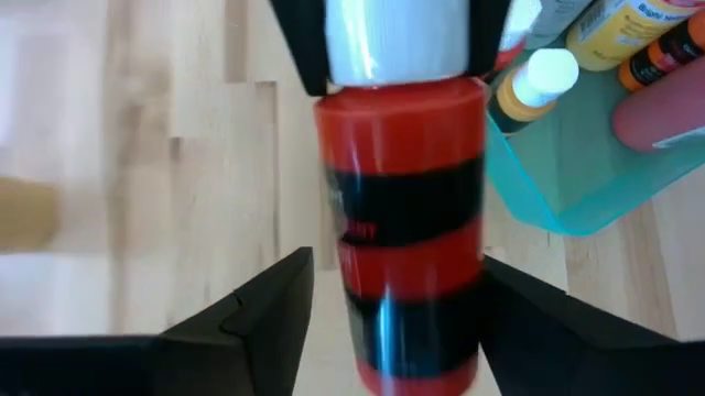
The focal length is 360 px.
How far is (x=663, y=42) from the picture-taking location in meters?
0.243

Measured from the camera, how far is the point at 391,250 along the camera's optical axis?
0.067 m

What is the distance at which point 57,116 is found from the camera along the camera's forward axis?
0.290m

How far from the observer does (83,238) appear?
0.278 m

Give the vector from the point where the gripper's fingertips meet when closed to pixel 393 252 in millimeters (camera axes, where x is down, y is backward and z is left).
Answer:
(-9, 43, 3)

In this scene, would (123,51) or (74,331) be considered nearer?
(74,331)

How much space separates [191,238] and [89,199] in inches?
3.50

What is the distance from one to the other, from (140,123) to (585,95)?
36.4cm

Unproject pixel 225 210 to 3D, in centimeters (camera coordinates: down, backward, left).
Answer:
(0.7, -28.0, 10.2)

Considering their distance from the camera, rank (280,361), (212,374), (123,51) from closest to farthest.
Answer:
(212,374) → (280,361) → (123,51)

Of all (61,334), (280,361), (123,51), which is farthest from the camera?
(123,51)

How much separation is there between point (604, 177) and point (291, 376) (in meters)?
0.296

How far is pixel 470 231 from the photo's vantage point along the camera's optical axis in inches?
2.71

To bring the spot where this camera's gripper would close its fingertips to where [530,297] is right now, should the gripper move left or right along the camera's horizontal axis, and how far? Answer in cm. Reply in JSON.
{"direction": "right", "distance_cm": 2.6}

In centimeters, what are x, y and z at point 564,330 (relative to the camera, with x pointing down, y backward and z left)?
(2.3, -6.2, -3.6)

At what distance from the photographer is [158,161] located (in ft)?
0.935

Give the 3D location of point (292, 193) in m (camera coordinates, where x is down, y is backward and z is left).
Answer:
(-0.007, -0.281, 0.050)

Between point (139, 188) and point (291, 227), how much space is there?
126mm

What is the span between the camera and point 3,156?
28.6cm

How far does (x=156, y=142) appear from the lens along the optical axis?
0.941ft

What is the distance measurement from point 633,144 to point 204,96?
0.343 m

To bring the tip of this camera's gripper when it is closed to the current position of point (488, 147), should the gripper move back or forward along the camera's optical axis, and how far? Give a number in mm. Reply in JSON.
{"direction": "forward", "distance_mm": 138}

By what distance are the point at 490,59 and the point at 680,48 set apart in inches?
10.59

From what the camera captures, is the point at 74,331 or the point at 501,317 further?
the point at 74,331

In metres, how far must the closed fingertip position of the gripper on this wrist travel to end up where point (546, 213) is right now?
0.147

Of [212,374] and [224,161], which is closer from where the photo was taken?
[212,374]

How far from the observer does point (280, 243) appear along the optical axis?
0.907ft
